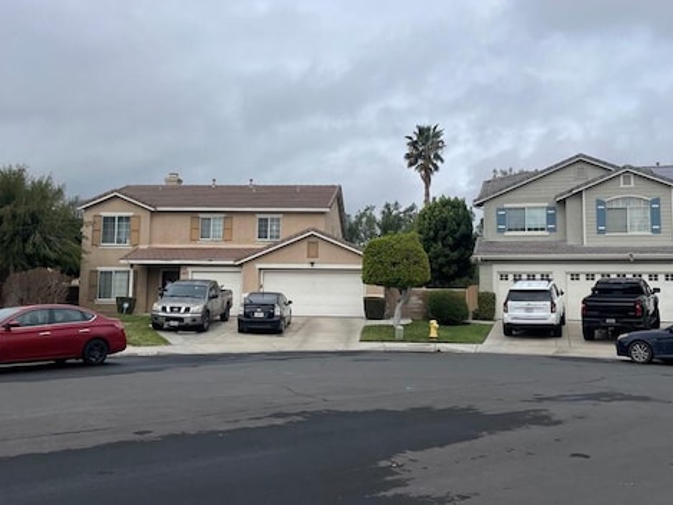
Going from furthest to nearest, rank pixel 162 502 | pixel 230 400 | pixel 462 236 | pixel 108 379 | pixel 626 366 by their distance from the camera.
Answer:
pixel 462 236
pixel 626 366
pixel 108 379
pixel 230 400
pixel 162 502

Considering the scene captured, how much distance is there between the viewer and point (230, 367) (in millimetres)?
16183

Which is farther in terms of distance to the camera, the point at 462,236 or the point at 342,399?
the point at 462,236

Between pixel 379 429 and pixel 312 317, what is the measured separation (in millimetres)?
23354

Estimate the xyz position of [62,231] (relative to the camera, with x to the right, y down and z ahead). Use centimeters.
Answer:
(-1390, -106, 3541)

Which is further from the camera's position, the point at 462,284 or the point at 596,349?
the point at 462,284

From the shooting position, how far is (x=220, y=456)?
7.46 metres

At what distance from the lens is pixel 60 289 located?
98.4 ft

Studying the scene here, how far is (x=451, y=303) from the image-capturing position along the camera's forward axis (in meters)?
29.1

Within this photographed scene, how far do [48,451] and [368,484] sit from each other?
11.9ft

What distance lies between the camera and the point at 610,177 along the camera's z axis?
1294 inches

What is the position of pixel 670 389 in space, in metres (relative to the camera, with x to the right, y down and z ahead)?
(6.18, 2.53, 13.04)

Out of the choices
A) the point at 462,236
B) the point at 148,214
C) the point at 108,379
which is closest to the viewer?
the point at 108,379

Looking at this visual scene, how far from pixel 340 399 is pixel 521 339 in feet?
50.4

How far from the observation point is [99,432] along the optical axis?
861 centimetres

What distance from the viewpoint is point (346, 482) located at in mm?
6540

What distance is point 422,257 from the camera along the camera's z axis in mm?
26483

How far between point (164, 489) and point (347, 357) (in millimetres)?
13370

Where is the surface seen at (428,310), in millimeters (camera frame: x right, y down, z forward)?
(4014, 2536, 30687)

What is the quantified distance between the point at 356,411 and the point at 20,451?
15.0 ft

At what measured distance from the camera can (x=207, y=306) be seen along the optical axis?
88.7ft

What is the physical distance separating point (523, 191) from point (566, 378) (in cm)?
2180

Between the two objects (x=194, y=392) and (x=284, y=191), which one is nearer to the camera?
(x=194, y=392)
